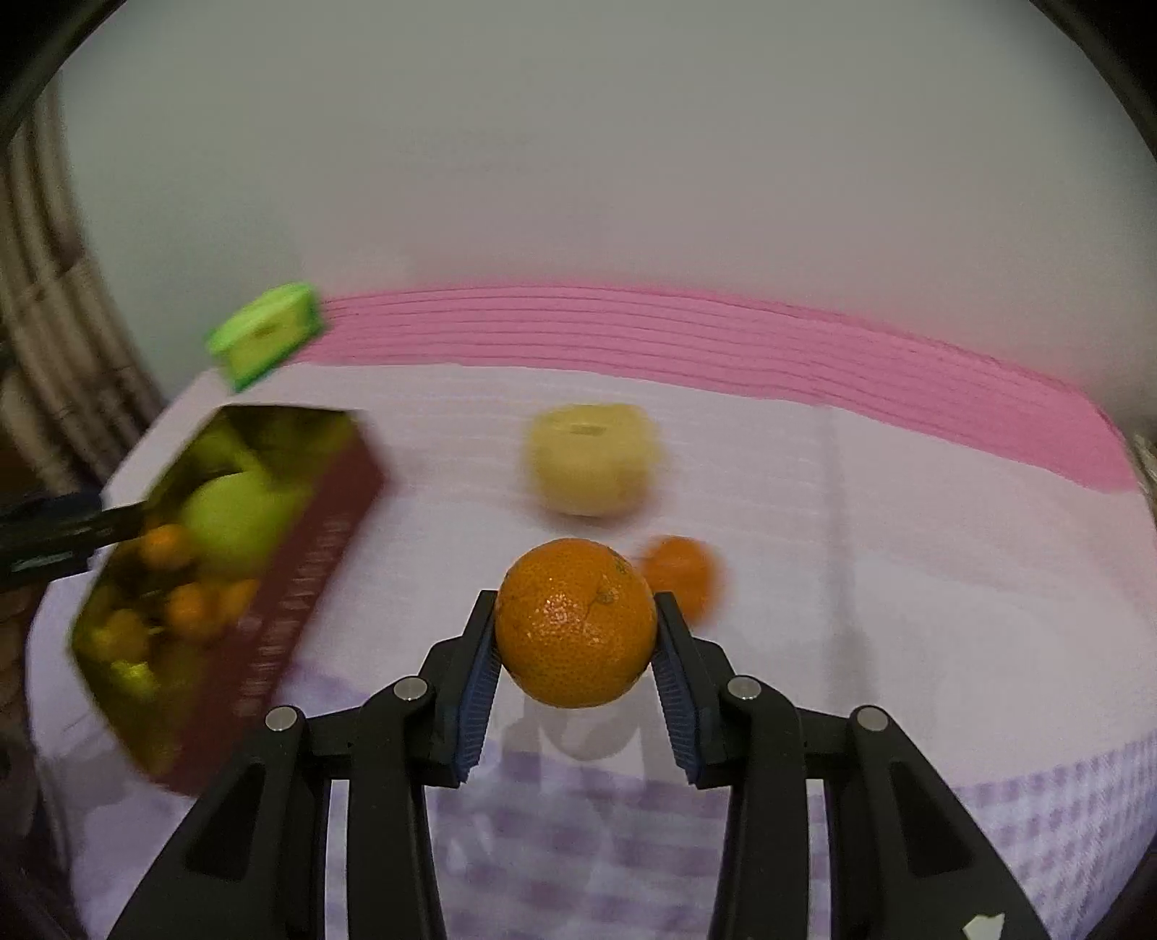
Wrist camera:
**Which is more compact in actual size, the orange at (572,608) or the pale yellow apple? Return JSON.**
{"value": "orange"}

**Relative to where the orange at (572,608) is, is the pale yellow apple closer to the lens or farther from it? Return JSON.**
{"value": "farther"}

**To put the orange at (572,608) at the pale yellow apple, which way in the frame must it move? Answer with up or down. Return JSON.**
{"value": "up"}

